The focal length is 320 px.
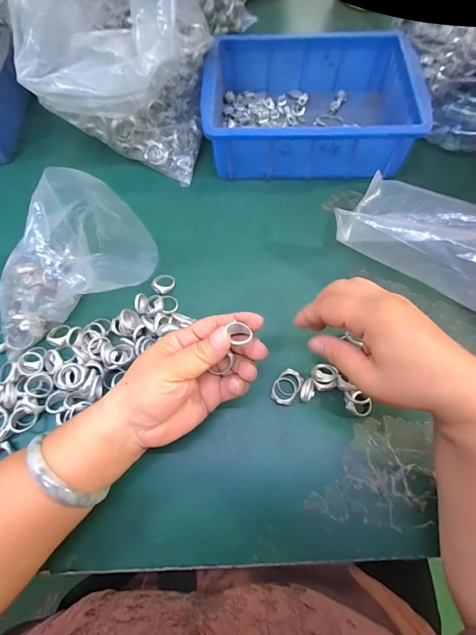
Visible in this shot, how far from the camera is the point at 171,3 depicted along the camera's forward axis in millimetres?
286

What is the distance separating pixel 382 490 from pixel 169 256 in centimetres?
30.7

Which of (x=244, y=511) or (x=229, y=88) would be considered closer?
(x=244, y=511)

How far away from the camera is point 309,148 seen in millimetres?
357

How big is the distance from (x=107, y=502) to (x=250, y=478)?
120 millimetres

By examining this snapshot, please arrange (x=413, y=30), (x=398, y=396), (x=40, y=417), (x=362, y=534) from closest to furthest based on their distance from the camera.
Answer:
(x=398, y=396), (x=362, y=534), (x=40, y=417), (x=413, y=30)

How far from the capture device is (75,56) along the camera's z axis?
318mm

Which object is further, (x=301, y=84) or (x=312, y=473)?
(x=301, y=84)

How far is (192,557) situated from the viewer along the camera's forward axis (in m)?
0.251

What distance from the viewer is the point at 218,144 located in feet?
1.186

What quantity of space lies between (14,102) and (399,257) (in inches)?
20.87

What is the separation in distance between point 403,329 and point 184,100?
380 mm

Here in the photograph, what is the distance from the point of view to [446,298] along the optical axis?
1.102 feet

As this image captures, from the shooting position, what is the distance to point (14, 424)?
0.287 meters

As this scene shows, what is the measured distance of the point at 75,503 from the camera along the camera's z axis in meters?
0.217

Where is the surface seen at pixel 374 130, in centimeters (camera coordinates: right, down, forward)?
(14.6, -20.0, 34.1)

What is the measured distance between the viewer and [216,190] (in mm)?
397

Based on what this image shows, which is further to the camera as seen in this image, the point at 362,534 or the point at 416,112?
the point at 416,112

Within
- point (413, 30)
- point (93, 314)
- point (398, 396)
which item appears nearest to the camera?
point (398, 396)

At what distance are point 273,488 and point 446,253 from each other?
259 millimetres

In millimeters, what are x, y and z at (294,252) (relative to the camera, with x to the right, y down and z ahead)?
(63, -73, 359)

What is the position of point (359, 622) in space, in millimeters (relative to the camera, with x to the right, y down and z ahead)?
(77, 193, 202)

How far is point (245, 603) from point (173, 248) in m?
0.318
